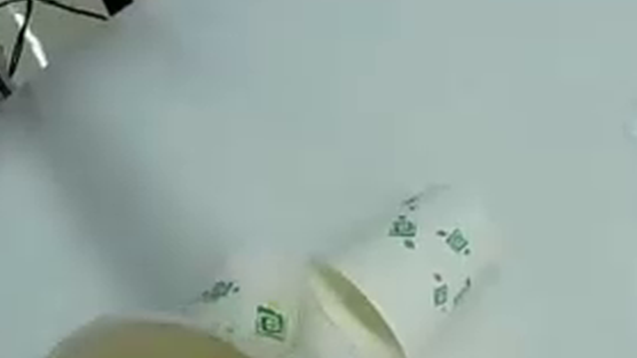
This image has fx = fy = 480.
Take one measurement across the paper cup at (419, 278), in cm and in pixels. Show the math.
True size: about 5.6 cm
Edge pixels: (375, 225), (450, 315)
Apparent size = sqrt((450 - 375)^2 + (315 - 225)^2) = 117 px
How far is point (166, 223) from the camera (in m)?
0.303
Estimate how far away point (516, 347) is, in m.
0.247
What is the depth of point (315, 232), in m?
0.294
